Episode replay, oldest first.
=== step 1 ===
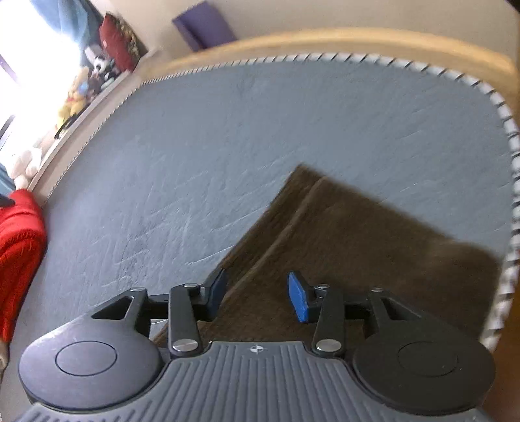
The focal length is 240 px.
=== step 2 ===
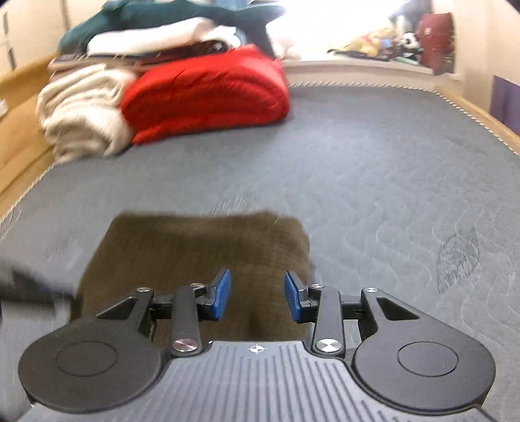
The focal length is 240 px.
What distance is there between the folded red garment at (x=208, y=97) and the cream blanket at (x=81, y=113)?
531 millimetres
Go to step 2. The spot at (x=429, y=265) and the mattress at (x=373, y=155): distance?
313 millimetres
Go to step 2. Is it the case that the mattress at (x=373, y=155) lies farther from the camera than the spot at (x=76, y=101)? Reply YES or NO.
NO
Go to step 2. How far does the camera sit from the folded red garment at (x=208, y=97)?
661 millimetres
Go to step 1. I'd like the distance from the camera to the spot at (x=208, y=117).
460 millimetres
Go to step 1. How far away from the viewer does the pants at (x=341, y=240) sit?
182 millimetres
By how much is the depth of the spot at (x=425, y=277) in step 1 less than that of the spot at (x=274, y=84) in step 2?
512 millimetres
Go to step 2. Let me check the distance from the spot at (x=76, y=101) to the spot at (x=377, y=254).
1122 millimetres
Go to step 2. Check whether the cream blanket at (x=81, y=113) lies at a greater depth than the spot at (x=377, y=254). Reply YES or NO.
YES
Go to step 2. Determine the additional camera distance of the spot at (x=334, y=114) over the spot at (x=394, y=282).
461 millimetres
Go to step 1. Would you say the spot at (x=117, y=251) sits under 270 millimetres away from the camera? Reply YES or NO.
NO
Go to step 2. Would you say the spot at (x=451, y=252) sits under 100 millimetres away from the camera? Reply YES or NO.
NO
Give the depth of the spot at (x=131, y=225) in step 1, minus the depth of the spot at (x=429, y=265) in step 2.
105 millimetres
